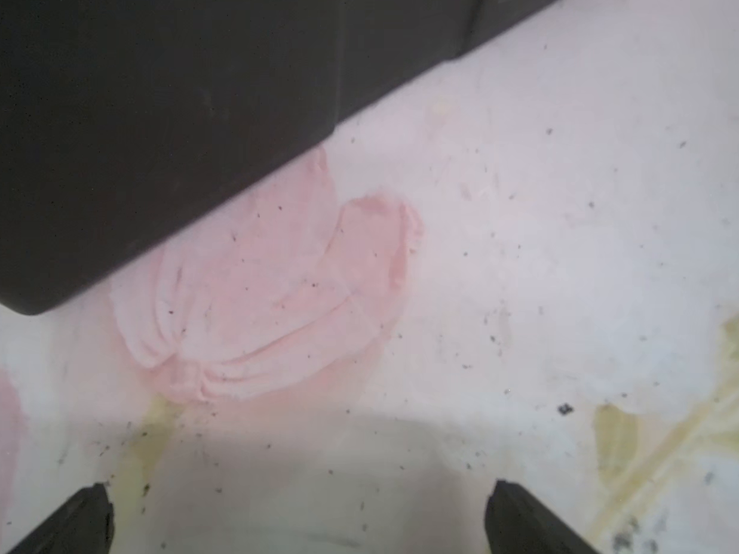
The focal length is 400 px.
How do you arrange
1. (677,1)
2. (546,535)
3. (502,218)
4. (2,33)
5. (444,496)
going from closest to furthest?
(2,33)
(546,535)
(444,496)
(502,218)
(677,1)

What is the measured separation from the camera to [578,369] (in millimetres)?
136

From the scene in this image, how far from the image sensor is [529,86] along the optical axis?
192 mm

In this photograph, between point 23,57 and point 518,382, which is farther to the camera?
point 518,382

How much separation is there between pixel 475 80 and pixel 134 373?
178mm

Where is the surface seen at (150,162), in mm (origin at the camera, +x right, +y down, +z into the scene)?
(-60, -30, 102)

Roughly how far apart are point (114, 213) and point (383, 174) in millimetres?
98

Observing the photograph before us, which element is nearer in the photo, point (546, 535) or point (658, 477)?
point (546, 535)

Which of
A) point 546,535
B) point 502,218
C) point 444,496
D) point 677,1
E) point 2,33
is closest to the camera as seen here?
point 2,33

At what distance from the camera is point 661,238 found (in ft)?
0.531

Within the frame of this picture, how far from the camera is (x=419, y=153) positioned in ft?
0.551

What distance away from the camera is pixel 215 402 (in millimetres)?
116

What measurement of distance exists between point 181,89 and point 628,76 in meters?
0.193

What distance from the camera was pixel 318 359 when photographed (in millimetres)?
126

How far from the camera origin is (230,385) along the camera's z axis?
0.118 m

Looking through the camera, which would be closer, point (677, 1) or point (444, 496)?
point (444, 496)

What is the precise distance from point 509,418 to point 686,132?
13.9 centimetres

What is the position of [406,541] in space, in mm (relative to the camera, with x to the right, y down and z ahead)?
(9, 65, 108)

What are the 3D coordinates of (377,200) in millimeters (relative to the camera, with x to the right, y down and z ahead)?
(2, -27, 156)

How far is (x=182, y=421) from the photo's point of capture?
0.112 m

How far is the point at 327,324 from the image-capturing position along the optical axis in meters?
0.132

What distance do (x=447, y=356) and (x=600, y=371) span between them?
0.046m

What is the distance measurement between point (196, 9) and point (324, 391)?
0.098 metres
